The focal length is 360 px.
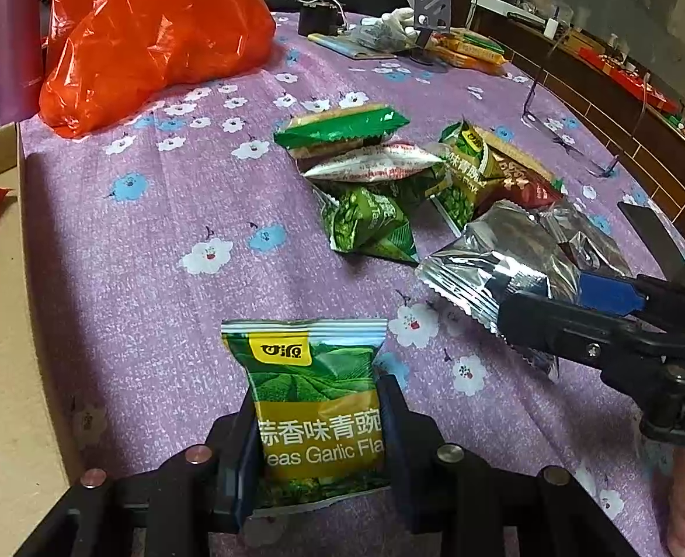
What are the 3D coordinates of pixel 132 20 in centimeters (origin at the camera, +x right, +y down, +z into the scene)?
(-16.8, -21.5, 20.1)

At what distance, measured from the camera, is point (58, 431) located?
0.242 ft

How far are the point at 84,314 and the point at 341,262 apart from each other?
12.9 centimetres

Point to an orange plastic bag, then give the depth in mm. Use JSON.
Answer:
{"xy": [151, 14], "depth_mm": 209}

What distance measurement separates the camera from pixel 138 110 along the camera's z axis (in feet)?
0.82

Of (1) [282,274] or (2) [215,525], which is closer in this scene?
(2) [215,525]

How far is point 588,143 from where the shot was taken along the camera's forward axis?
378 mm

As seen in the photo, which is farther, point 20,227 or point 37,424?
point 20,227

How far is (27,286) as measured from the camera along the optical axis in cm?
10.0

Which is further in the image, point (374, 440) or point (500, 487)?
point (374, 440)

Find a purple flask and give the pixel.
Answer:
(13, 26)

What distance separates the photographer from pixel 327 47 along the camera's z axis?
420mm

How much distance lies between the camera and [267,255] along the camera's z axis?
17.5 cm

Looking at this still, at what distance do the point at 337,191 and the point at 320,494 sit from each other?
132 millimetres

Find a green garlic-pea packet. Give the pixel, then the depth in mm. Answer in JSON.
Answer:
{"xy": [315, 406], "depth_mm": 98}

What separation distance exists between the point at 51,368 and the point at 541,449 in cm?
22.0

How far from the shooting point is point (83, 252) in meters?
0.15

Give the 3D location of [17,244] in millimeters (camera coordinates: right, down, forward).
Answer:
(-143, -17, 109)

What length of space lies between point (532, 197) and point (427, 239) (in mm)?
83

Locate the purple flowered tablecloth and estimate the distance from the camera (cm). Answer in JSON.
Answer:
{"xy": [163, 225], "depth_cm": 17.7}

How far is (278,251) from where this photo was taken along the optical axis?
0.18 m
